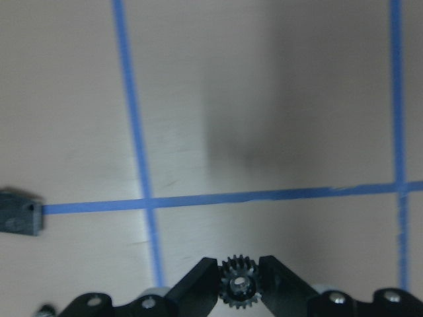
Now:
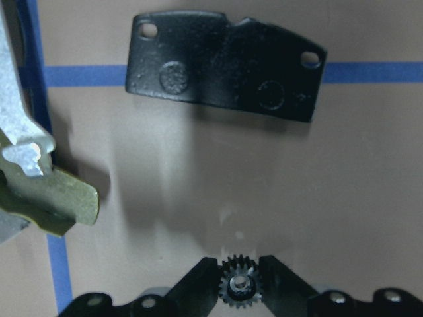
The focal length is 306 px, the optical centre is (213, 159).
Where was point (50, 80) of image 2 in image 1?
out of view
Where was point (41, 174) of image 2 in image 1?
out of view
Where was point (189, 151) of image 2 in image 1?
out of view
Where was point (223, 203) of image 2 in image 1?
[9, 273]
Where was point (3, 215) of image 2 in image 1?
out of view
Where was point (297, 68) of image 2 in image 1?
[23, 211]
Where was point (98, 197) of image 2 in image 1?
out of view
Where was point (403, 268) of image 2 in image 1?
hidden
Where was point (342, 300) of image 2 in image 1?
on the gripper
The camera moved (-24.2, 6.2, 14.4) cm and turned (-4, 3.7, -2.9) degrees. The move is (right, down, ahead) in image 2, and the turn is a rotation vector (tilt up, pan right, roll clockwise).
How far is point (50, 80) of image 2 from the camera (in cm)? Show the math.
Same point in image 1: out of view, so can't triangulate
Depth by eye ≈ 14.9 cm
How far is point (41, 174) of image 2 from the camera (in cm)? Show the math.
Same point in image 1: out of view, so can't triangulate
Depth by eye ≈ 13.3 cm
